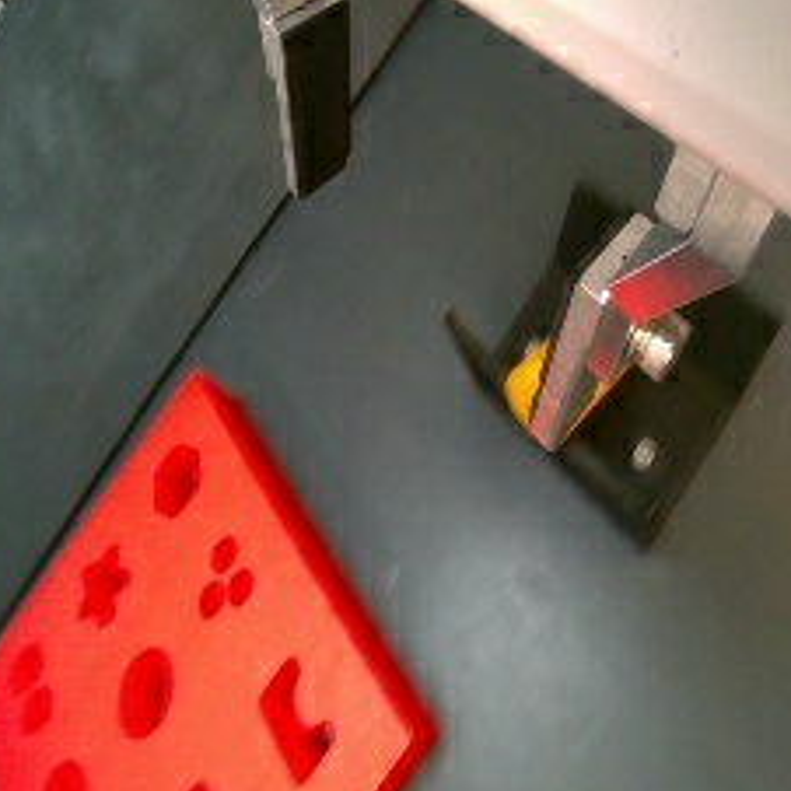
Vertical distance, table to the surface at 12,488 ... 3.8cm
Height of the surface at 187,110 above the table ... 7.3cm
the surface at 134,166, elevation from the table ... 7.8cm
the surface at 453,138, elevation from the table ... 0.0cm
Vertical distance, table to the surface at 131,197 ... 7.1cm
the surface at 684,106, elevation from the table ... 26.1cm
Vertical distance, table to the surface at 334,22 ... 22.4cm
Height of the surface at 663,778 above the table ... 0.0cm
